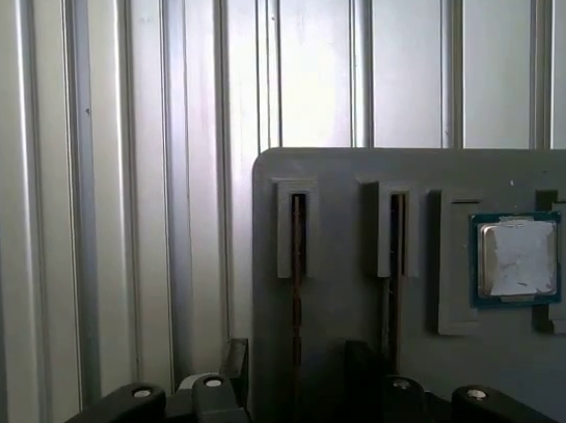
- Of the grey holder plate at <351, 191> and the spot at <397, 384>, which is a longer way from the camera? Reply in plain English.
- Between the grey holder plate at <351, 191> and the spot at <397, 384>, the greater distance from the camera belongs to the grey holder plate at <351, 191>.
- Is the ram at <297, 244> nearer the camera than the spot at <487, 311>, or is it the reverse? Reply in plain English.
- Of the ram at <297, 244> and the spot at <487, 311>, the camera is closer to the ram at <297, 244>.
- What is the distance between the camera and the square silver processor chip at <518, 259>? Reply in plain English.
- Along the camera's viewing axis, the square silver processor chip at <518, 259> is 16 cm out.
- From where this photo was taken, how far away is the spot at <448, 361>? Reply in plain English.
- The distance from the camera to the spot at <448, 361> is 17 cm.
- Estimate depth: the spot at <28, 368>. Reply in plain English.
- The distance from the camera to the spot at <28, 368> is 17 cm.
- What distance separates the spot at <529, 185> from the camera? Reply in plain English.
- The z-distance from the camera to the spot at <529, 185> is 17 cm.
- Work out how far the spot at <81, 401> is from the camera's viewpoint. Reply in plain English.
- The distance from the camera to the spot at <81, 401> is 17 cm.
